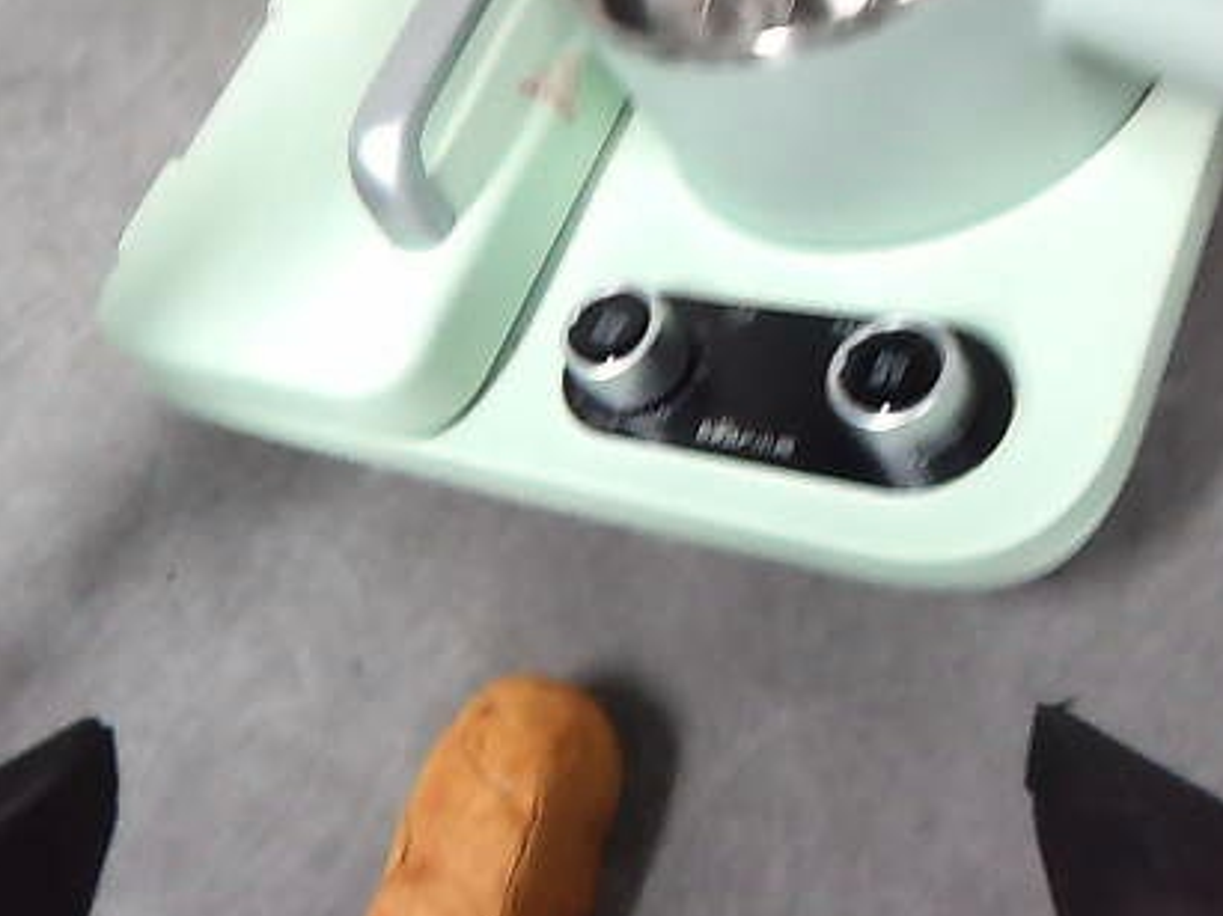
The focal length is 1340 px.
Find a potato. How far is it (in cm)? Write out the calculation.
Location: (489, 843)
Edge pixels: (405, 812), (603, 883)
Apparent size = sqrt((603 - 405)^2 + (883 - 812)^2) = 210 px
Real size: about 5.9 cm
Distance = focal length * real size / apparent size = 1340 * 5.9 / 210 = 37.6 cm
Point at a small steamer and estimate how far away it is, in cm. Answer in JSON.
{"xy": [861, 13], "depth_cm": 30.0}
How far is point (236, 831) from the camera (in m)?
0.45
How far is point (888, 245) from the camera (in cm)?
36.9
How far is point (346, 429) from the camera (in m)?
0.44
